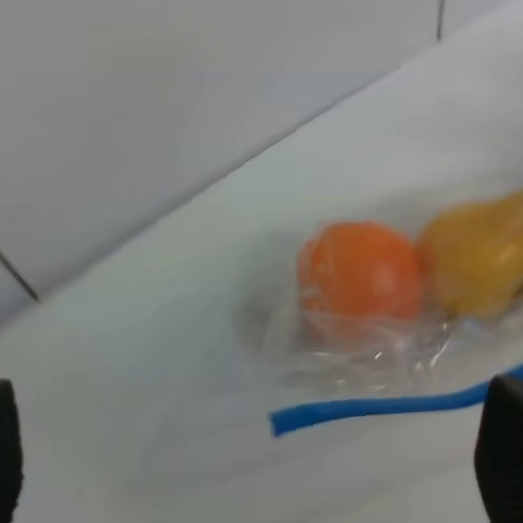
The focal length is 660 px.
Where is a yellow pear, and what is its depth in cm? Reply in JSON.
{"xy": [496, 260], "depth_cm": 38.5}
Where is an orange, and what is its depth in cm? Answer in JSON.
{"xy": [341, 262], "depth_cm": 40.0}
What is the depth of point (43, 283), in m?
0.518
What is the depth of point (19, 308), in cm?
51.8
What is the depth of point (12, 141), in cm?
43.4
